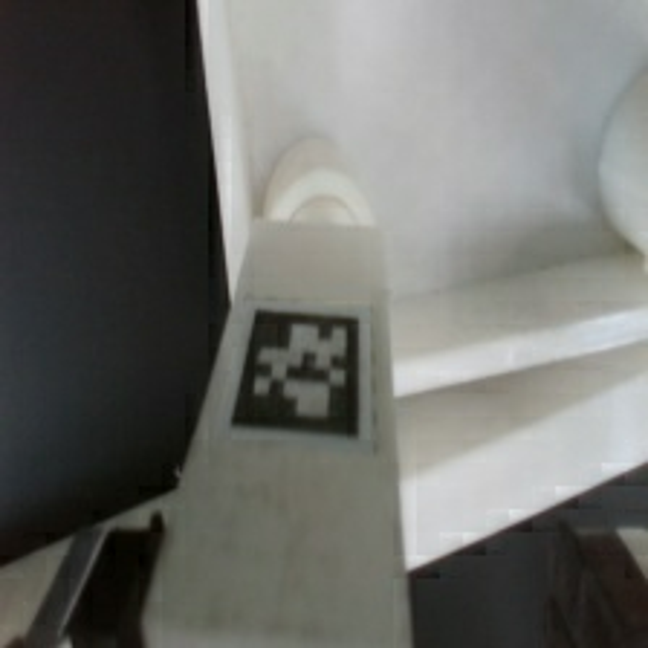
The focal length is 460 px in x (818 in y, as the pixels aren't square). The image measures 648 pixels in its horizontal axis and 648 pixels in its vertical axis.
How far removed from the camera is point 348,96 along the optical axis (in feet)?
0.458

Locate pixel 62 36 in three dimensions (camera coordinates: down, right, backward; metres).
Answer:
(-0.045, -0.075, -0.130)

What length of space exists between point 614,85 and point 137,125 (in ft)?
0.492

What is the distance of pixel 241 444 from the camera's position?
66 millimetres

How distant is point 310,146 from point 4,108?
0.292 ft

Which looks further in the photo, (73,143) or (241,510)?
(73,143)

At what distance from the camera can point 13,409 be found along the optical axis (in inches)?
6.08

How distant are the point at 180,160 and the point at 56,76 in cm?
3.6

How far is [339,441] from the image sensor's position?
2.61 inches

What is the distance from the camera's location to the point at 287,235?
100 mm

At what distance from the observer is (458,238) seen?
0.154 metres

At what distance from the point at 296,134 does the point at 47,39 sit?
0.235 ft

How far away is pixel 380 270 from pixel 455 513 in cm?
7.4

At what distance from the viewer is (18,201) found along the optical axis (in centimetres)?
13.9

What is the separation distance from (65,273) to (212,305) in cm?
4.6

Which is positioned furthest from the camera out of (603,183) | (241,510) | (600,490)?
(600,490)

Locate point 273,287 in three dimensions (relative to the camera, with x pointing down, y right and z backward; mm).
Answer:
(-3, -11, -88)

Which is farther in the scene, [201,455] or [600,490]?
[600,490]

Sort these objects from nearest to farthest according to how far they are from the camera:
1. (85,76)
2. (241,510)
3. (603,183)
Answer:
(241,510) → (85,76) → (603,183)

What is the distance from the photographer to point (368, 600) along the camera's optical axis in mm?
54

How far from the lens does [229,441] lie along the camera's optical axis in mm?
66

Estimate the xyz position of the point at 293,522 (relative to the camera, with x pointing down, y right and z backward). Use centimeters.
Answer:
(1.5, -0.5, -5.9)

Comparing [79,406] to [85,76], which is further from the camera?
[79,406]
